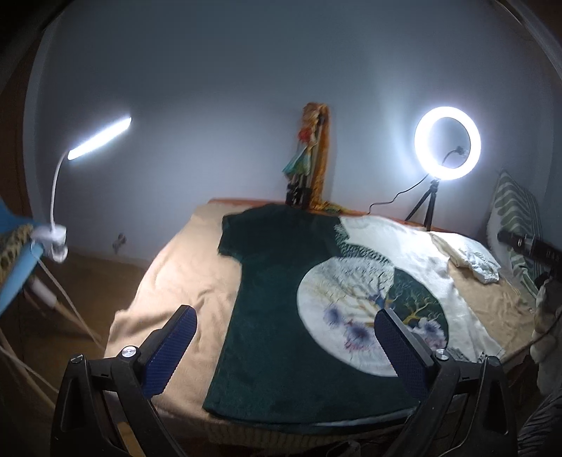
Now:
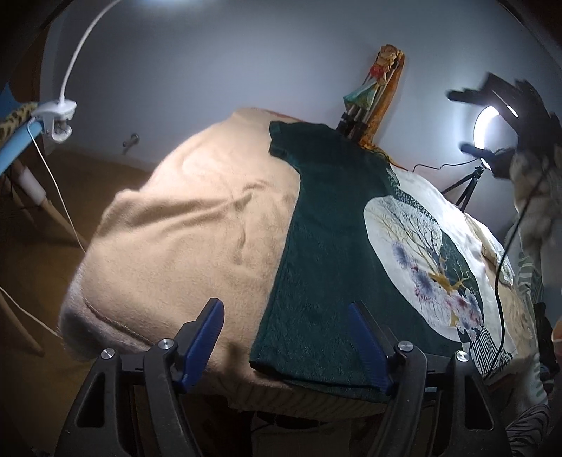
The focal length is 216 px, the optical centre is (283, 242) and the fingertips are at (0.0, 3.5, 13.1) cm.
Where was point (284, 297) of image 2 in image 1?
[224, 369]
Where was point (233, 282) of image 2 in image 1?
[194, 364]
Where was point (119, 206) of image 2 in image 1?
[119, 322]
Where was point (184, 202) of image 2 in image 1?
[159, 315]
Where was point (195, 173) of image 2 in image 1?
[165, 288]
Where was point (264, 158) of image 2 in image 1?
[215, 260]
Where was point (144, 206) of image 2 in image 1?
[134, 321]
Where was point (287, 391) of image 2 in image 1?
[232, 427]
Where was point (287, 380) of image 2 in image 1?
[227, 419]
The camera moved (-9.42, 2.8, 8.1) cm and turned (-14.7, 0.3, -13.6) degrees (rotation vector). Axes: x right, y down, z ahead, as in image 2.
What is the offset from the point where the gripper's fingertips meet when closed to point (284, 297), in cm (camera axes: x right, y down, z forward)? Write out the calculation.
Match in image 1: (224, 369)
Lens distortion: too large to triangulate
Depth: about 15.5 cm
Right of the camera = (x - centre x) * depth / focal length = (284 - 283) * 15.5 / 216 = 0.1 cm
Down from the camera = (y - centre y) * depth / focal length = (297 - 242) * 15.5 / 216 = 3.9 cm
Offset = (right, down, depth) - fingertips = (0.1, 3.9, 15.5) - (0.0, 3.5, 13.1) = (0.1, 0.4, 2.4) cm
Is that point where the fingertips would close? no
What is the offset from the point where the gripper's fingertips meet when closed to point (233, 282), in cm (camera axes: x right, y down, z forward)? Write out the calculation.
Match in image 1: (194, 364)
Lens distortion: too large to triangulate
Depth: about 15.1 cm
Right of the camera: about -3.7 cm
Down from the camera: about 2.9 cm
Offset = (right, down, depth) - fingertips = (-3.7, 2.9, 15.1) - (0.0, 3.5, 13.1) = (-3.7, -0.6, 2.0) cm
Is that point where the fingertips would close? no
